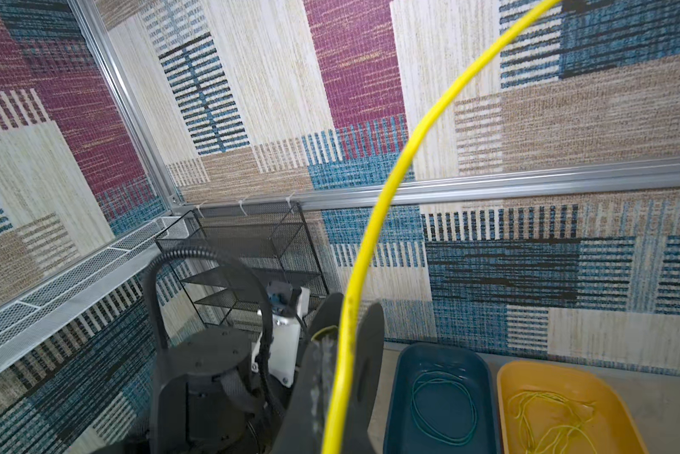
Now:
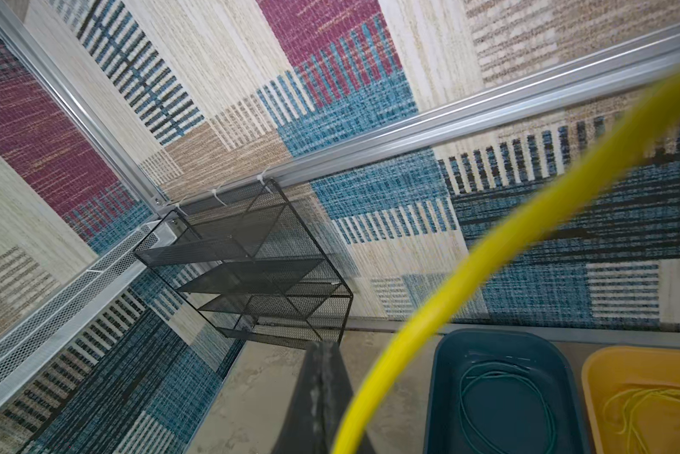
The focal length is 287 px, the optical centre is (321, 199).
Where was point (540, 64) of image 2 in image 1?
[492, 169]
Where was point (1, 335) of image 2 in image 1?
[25, 290]
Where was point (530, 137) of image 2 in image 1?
[482, 212]
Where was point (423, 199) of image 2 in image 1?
[405, 240]
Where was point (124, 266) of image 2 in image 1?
[140, 250]
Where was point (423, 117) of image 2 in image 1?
[417, 184]
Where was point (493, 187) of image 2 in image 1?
[454, 240]
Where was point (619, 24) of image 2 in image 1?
[534, 159]
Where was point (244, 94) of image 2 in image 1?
[290, 136]
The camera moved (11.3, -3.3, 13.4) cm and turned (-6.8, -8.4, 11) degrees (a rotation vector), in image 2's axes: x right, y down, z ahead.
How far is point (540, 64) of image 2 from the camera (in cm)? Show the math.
In image 1: (492, 169)
Lens distortion: small, but non-square pixels can throw off triangulation
Depth ≈ 29.5 cm
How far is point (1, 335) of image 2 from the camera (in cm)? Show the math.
In image 1: (25, 290)
Lens distortion: small, but non-square pixels can throw off triangulation
Depth ≈ 47.8 cm
